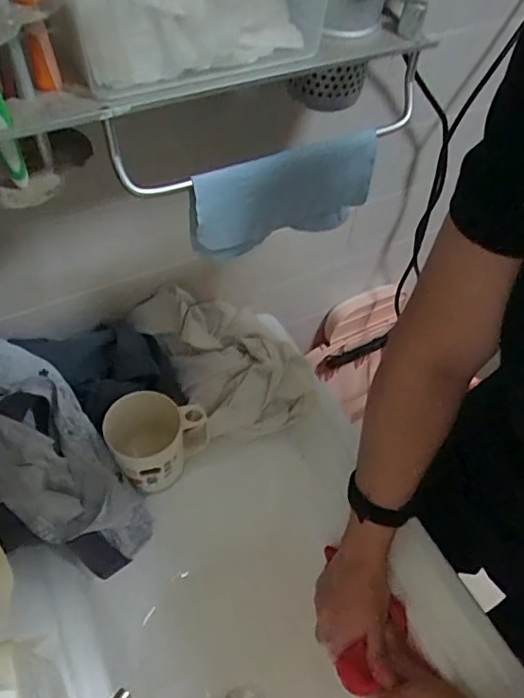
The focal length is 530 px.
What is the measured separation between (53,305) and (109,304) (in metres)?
0.062

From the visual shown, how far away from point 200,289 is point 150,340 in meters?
0.094

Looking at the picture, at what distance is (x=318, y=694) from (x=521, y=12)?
30.93 inches

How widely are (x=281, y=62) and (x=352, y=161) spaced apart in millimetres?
99

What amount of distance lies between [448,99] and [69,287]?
48.2 cm

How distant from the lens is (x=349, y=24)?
0.382 m

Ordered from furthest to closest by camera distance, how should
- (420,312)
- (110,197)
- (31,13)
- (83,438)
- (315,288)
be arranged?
(315,288) → (83,438) → (110,197) → (420,312) → (31,13)

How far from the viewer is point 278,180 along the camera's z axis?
1.343 feet

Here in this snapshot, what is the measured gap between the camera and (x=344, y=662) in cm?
54.3

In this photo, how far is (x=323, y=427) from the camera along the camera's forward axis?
2.195 feet

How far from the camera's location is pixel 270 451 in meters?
0.657

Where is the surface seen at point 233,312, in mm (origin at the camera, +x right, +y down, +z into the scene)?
(-38, -48, 691)

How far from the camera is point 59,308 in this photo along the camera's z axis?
575mm

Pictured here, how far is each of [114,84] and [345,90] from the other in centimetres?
19.2

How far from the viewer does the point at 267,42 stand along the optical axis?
0.368 meters

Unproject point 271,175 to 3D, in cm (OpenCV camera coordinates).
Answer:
(0.8, -13.2, 40.2)

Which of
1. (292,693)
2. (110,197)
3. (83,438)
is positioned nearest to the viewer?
(110,197)

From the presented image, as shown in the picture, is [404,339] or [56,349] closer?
[404,339]

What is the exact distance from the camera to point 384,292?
817 millimetres

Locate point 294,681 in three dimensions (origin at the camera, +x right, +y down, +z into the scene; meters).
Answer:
(0.038, 0.385, 0.611)

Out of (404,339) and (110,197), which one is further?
(110,197)

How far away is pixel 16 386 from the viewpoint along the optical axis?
515mm
